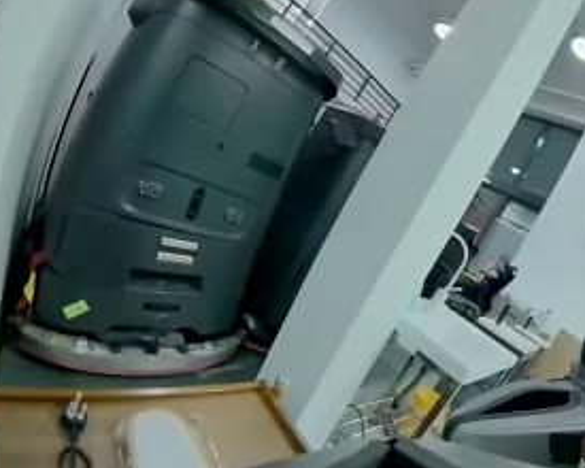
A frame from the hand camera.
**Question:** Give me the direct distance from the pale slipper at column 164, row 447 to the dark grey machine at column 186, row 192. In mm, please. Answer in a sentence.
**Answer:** As the crow flies, the pale slipper at column 164, row 447 to the dark grey machine at column 186, row 192 is 595 mm.

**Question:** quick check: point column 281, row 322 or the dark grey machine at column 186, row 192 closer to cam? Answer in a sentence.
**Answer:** Depth-wise, of point column 281, row 322 and the dark grey machine at column 186, row 192, the nearer is the dark grey machine at column 186, row 192.

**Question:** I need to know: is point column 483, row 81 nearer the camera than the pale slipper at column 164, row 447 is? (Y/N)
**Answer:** N.

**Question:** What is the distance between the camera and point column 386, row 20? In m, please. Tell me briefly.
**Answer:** The depth of point column 386, row 20 is 5.354 m.

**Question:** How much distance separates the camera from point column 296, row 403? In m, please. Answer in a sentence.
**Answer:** Relative to the camera, point column 296, row 403 sits at a depth of 0.865 m.

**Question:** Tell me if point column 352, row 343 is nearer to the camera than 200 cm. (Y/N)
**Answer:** Y.

